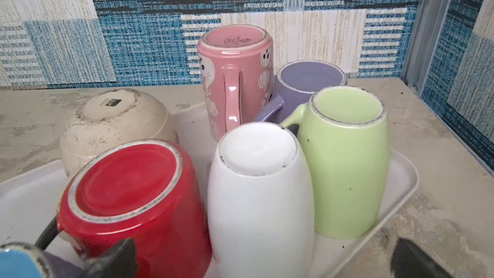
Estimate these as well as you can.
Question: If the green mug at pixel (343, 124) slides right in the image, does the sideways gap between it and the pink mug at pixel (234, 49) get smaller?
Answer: no

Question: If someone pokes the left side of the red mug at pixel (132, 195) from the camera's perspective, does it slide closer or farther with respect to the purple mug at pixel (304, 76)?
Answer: closer

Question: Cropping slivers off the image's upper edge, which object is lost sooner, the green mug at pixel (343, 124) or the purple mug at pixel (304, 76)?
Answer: the purple mug

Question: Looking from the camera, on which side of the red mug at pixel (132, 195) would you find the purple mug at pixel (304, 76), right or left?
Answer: right

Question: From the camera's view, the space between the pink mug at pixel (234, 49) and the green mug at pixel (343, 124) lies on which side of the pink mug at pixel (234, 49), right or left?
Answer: right

